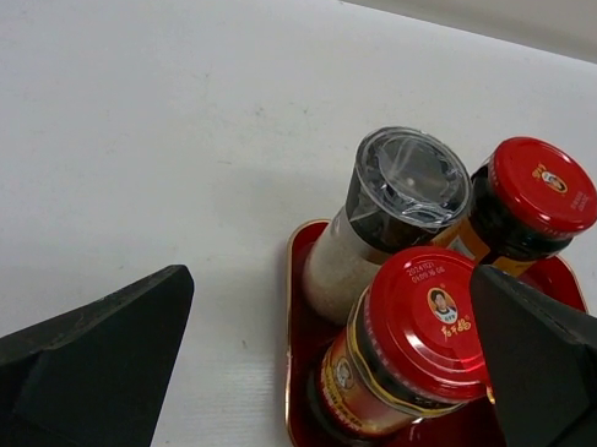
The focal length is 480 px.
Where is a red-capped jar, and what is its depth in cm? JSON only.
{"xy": [403, 364], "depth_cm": 17.6}
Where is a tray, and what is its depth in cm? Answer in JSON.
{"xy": [463, 440], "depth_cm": 30.5}
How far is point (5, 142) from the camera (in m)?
0.331
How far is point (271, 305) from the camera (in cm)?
32.2
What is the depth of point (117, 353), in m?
0.103
